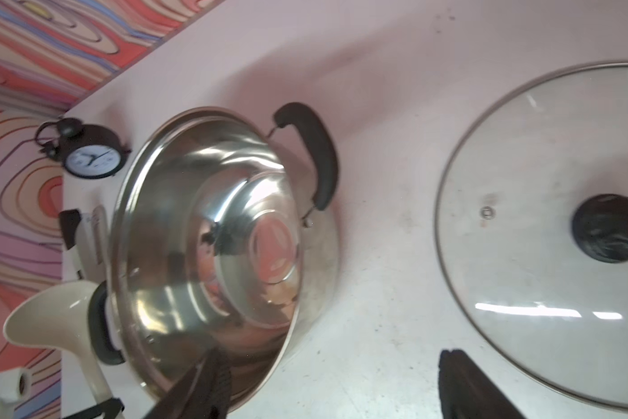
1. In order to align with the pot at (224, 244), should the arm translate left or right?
left
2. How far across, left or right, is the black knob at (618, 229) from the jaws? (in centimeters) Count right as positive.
+17.8
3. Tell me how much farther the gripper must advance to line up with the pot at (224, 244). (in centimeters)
28.3
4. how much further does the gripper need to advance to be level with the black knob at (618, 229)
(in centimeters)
10.5
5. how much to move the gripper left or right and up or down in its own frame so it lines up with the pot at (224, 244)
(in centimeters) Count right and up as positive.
(-16.8, -15.5)
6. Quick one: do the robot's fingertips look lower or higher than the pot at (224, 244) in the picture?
lower
